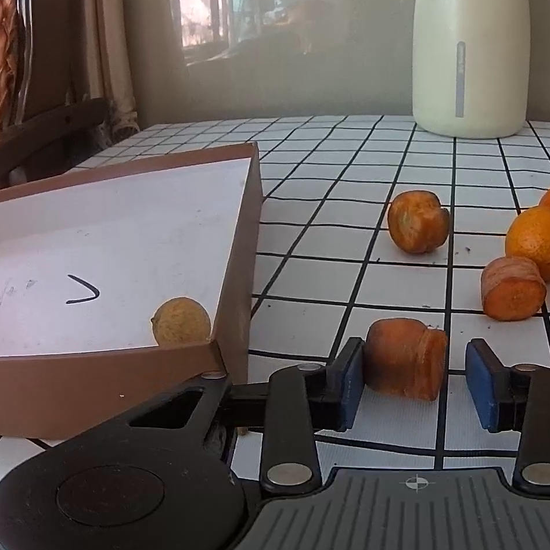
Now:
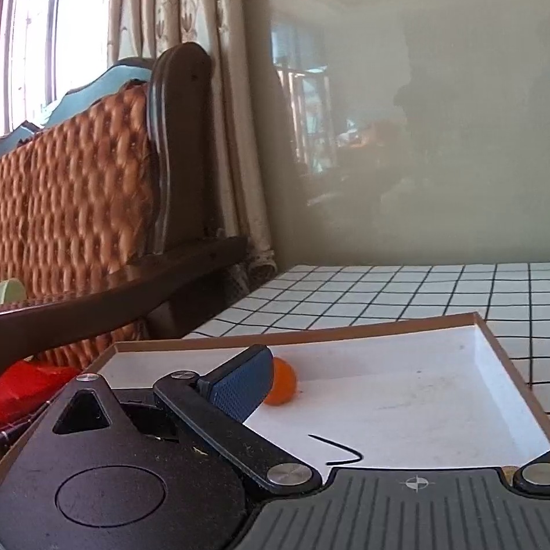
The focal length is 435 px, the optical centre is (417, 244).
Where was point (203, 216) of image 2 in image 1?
[66, 82]
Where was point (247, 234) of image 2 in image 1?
[109, 98]
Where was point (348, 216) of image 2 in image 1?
[205, 70]
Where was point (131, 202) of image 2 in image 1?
out of view
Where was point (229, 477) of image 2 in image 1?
on the gripper
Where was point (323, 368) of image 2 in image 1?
[106, 209]
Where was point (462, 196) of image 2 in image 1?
[317, 45]
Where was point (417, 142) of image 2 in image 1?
out of view
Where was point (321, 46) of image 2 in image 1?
out of view
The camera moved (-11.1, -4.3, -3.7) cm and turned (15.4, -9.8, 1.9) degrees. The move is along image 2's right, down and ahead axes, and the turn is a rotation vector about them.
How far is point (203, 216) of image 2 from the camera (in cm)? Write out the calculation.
Same point in image 1: (66, 82)
Lens distortion: too large to triangulate
Depth ≈ 64.5 cm
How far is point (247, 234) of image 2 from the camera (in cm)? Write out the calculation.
Same point in image 1: (109, 98)
Lens distortion: too large to triangulate
Depth ≈ 70.9 cm
